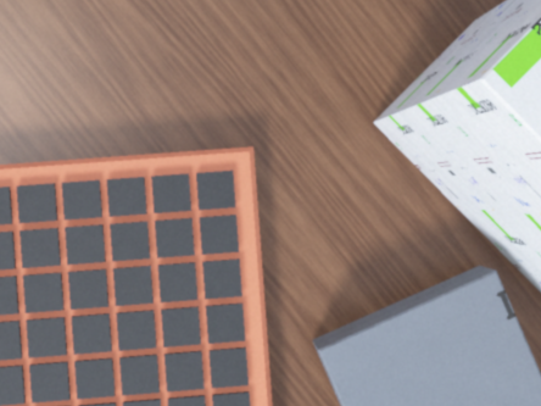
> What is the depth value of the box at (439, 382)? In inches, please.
18.0 inches
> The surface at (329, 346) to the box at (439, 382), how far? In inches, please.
1.9 inches
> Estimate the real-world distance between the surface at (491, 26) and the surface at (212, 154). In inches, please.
5.4 inches
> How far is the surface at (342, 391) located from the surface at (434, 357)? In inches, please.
1.6 inches
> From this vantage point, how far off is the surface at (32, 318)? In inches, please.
18.3 inches
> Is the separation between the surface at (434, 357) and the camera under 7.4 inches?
no
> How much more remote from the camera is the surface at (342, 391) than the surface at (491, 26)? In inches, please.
2.5 inches
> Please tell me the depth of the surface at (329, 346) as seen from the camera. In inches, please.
17.9 inches
